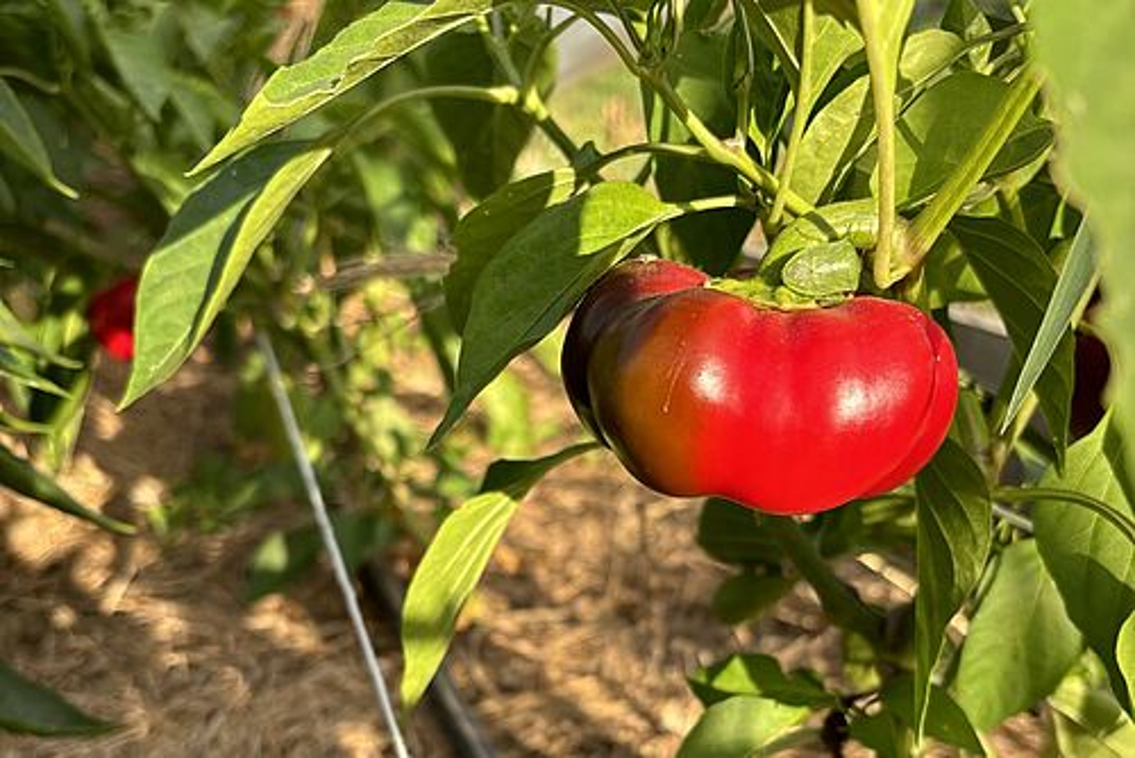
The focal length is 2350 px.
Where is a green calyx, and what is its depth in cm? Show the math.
Position in the image: (802, 280)
Edges: (711, 287), (861, 266)
Span in pixels = sqrt((861 - 711)**2 + (287 - 266)**2) = 151 px
True span ~ 3.0 cm
Depth = focal length * true span / span in pixels = 2350 * 3.0 / 151 = 46.7 cm
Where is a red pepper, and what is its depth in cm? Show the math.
Position in the image: (759, 389)
Edges: (564, 357), (949, 420)
Span in pixels = sqrt((949 - 564)**2 + (420 - 357)**2) = 390 px
True span ~ 7.6 cm
Depth = focal length * true span / span in pixels = 2350 * 7.6 / 390 = 45.8 cm
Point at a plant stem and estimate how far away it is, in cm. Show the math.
Position in the image: (970, 171)
Edges: (897, 275), (1036, 71)
Span in pixels = sqrt((1036 - 897)**2 + (275 - 71)**2) = 247 px
True span ~ 4.8 cm
Depth = focal length * true span / span in pixels = 2350 * 4.8 / 247 = 45.7 cm
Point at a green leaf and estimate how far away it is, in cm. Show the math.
Position in the image: (945, 557)
Edges: (920, 736), (961, 450)
Span in pixels = sqrt((961 - 920)**2 + (736 - 450)**2) = 289 px
True span ~ 6.4 cm
Depth = focal length * true span / span in pixels = 2350 * 6.4 / 289 = 52.0 cm
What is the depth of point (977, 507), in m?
0.511
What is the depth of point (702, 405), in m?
0.456
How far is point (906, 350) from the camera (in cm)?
45.2
